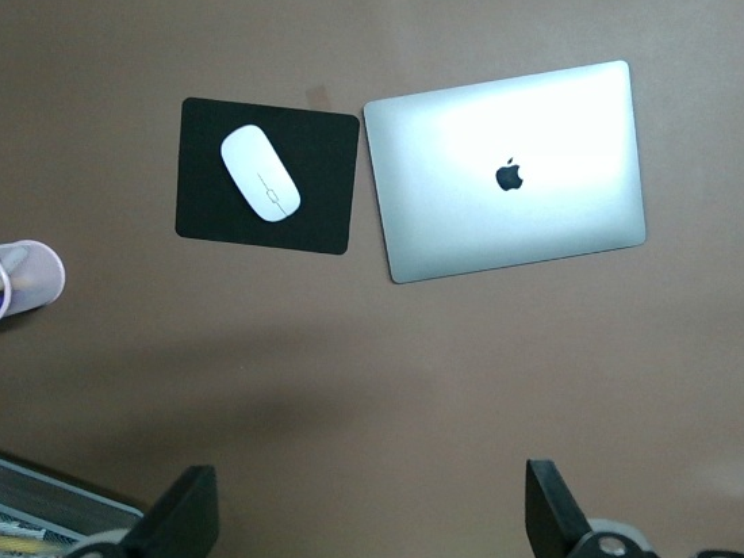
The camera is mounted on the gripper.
Grasp planning: width of the laptop?
A: 21 centimeters
B: 50 centimeters
C: 32 centimeters
D: 13 centimeters
A

Let me check the distance from the laptop near (503, 174) to the cup near (31, 270).
A: 147 centimeters
B: 240 centimeters
C: 90 centimeters
D: 55 centimeters
D

I need the length of the laptop.
A: 48 centimeters
B: 30 centimeters
C: 19 centimeters
B

Camera-to-cup range?
A: 34 centimeters
B: 59 centimeters
B

